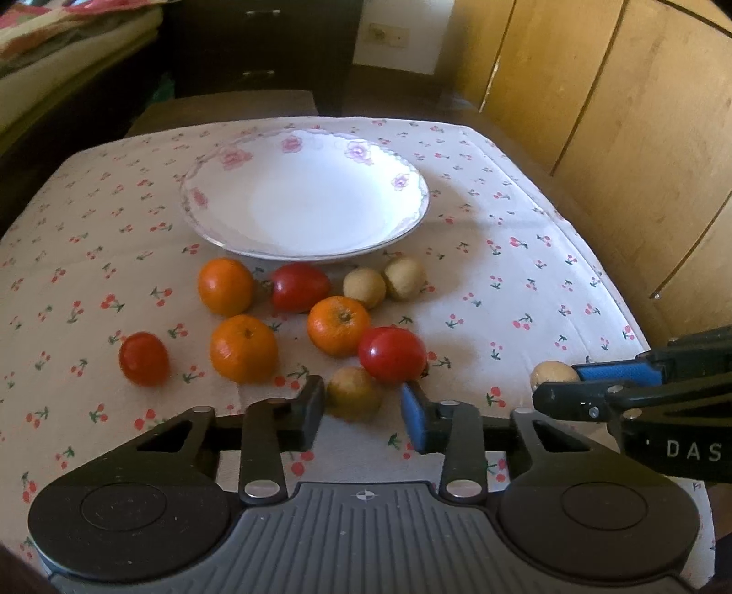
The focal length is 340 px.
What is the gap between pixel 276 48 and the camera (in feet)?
2.413

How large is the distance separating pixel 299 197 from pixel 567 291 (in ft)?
0.771

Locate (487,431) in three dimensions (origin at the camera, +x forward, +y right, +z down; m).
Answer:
(0.091, 0.035, 0.035)

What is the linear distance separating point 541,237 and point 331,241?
0.201 m

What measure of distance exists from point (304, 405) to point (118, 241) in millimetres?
213

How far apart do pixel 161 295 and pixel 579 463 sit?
0.223m

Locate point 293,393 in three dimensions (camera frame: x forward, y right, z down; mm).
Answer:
(169, -37, 42)

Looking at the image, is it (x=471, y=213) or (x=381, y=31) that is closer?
(x=471, y=213)

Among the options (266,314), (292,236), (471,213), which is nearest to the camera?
(266,314)

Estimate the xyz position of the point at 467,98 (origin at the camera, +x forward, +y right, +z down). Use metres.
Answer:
(1.041, 0.375, -0.774)

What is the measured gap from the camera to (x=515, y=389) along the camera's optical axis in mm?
190

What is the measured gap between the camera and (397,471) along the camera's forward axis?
0.151m

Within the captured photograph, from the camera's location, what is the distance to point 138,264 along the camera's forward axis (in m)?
0.199

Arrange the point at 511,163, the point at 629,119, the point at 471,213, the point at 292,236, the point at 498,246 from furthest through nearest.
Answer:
the point at 629,119, the point at 511,163, the point at 471,213, the point at 498,246, the point at 292,236

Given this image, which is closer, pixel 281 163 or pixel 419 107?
pixel 281 163

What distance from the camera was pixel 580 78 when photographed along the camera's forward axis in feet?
1.850

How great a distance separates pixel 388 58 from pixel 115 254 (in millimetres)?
1401

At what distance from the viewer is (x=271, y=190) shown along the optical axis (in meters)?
0.263

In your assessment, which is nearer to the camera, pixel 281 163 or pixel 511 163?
pixel 281 163

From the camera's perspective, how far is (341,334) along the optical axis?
17.4cm

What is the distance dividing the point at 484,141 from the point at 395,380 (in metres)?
0.394

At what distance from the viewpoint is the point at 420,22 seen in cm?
101.3

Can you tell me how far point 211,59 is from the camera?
0.701 m
